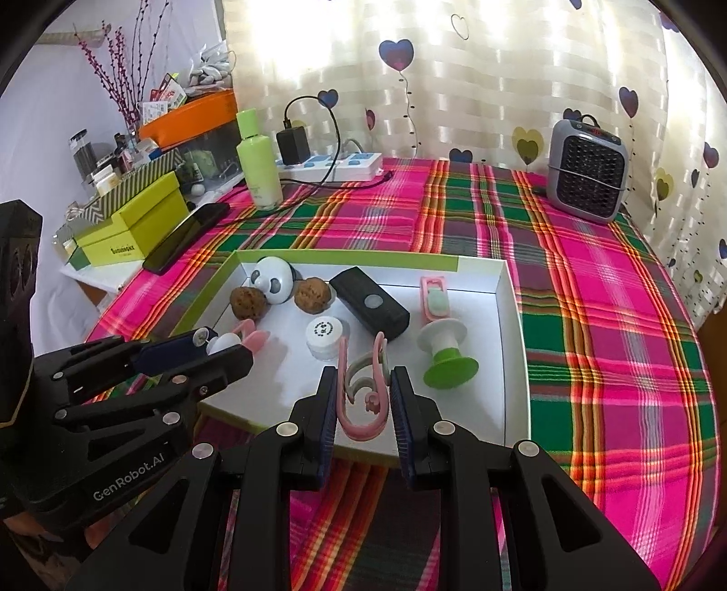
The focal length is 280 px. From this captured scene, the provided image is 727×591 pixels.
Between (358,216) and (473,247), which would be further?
(358,216)

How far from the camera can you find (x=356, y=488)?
13.1cm

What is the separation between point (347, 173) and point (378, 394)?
380 millimetres

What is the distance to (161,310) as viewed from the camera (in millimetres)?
259

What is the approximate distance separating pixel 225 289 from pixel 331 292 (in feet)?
0.335

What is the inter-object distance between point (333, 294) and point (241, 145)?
26.3 cm

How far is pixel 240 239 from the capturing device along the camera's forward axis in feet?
1.081

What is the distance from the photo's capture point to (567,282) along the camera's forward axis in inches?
8.31

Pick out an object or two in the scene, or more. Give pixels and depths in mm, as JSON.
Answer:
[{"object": "plaid table", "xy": [591, 282], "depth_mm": 207}, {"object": "pink clip", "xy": [359, 432], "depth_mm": 101}, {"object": "green-based spool", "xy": [445, 355], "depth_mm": 150}, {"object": "white tray", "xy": [514, 318], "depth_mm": 159}, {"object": "white cap", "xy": [325, 334], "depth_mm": 183}]

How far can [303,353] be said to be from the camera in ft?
0.649

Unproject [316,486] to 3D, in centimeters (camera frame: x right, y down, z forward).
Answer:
(-1.3, 5.1, 6.6)

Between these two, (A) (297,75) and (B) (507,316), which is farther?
(A) (297,75)

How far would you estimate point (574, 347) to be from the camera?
0.547 ft

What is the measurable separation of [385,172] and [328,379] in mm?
406

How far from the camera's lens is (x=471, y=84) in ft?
1.138

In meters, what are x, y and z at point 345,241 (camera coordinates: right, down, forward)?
(-0.017, -0.067, 0.289)

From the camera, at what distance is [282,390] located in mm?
179

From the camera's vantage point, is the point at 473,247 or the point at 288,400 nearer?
the point at 288,400
